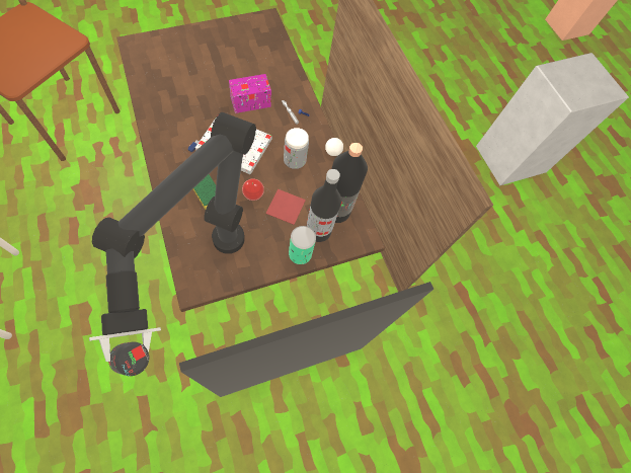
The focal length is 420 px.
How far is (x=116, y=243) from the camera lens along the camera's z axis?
80.9 centimetres

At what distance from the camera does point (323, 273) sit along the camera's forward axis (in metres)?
1.96

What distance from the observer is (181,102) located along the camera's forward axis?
4.539ft

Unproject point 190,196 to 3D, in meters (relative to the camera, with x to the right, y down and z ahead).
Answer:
(-0.373, -0.118, 1.244)

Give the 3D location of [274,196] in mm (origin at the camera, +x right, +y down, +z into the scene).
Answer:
(-123, -119, 1271)

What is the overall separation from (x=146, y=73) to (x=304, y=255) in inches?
34.43

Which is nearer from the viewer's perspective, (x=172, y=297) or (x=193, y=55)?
(x=193, y=55)

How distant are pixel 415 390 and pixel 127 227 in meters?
1.41

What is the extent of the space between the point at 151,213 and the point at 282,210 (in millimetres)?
481

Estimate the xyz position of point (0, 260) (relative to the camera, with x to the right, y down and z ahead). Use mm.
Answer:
(-1416, 109, 1817)

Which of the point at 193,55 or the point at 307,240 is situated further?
the point at 193,55

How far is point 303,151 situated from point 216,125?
0.41 metres

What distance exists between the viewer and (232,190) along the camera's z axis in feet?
3.21

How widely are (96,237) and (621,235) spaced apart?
240.9cm

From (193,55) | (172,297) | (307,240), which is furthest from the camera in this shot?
(172,297)

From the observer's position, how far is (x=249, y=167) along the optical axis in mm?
1282

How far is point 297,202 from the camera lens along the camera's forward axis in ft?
4.17

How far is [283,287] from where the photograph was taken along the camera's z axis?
1911 millimetres

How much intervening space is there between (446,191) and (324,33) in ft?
5.57

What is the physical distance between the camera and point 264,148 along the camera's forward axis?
4.348 feet

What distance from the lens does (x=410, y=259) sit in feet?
5.72

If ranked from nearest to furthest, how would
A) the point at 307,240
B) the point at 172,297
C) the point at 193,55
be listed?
the point at 307,240 < the point at 193,55 < the point at 172,297
